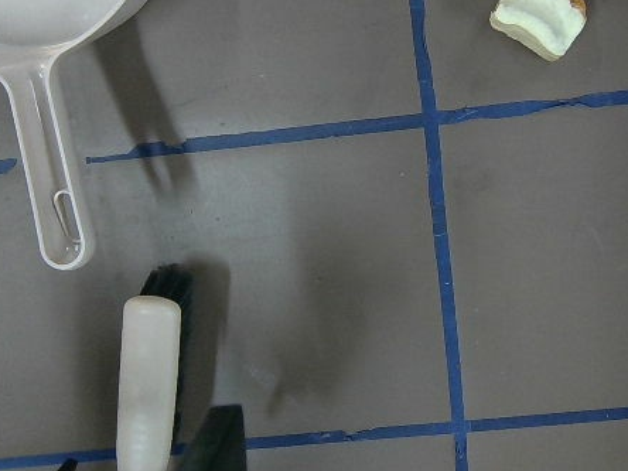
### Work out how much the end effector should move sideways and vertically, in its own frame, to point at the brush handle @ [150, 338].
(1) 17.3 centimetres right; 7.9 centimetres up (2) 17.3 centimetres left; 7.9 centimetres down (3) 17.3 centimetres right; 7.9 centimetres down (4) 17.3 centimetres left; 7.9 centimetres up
2

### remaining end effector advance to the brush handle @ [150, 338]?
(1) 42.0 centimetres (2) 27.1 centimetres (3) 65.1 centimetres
2

